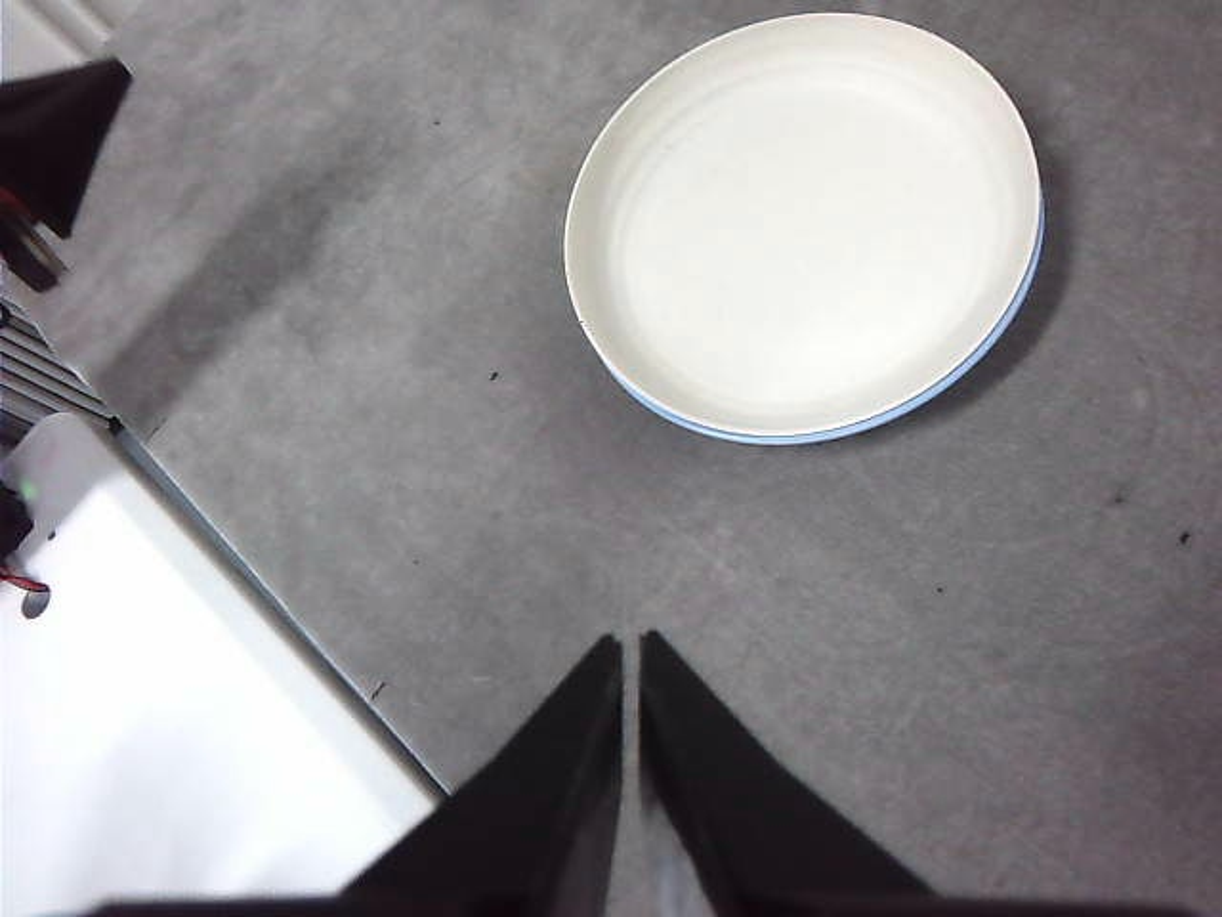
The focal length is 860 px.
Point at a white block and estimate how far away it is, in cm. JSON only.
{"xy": [132, 707], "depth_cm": 42.0}
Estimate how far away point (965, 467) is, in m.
0.339
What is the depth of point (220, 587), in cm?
43.1
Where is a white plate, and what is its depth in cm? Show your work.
Position in the image: (806, 220)
Opposite edges: (572, 298), (1035, 160)
Size in the image = √((1035 − 572)² + (298 − 160)²) = 483 px
Physical size ≈ 19.9 cm
Depth = focal length × physical size ÷ size in the image = 860 × 19.9 ÷ 483 = 35.4 cm
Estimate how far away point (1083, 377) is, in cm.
33.6
